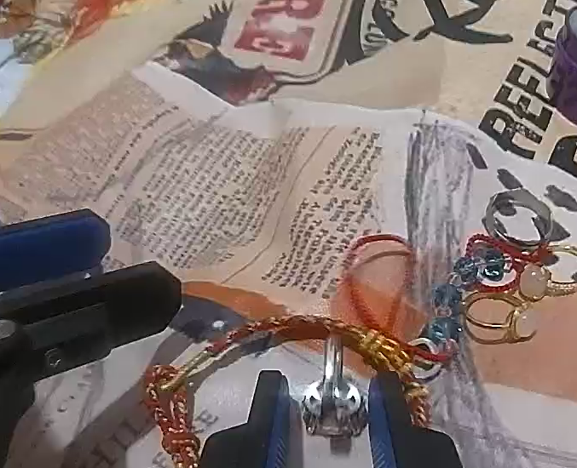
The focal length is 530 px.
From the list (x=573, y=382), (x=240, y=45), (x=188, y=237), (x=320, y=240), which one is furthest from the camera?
(x=240, y=45)

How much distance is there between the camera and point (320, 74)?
25.5 cm

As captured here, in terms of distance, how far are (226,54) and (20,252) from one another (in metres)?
0.168

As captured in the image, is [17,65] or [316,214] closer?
[316,214]

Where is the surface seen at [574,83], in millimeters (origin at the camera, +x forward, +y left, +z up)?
(176, -109, 59)

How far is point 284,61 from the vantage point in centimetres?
26.2

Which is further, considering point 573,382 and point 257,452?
point 573,382

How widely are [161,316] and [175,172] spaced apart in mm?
95

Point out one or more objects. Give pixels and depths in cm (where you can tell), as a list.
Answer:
- red-gold cord bracelet (302, 333)
- printed cloth (250, 141): 21.4 cm
- blue bead string (456, 284)
- silver ring (331, 404)

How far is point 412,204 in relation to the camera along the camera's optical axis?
16.0 centimetres

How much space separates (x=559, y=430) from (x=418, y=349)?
0.139ft

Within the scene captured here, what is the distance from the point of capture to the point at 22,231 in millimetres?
136

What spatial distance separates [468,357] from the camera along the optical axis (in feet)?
0.413

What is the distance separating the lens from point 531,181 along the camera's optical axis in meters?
0.164

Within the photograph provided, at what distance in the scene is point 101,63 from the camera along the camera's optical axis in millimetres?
297

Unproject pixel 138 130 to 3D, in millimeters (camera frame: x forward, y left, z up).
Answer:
(226, 67, 46)

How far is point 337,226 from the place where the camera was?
162mm

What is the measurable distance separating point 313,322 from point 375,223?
3.9cm
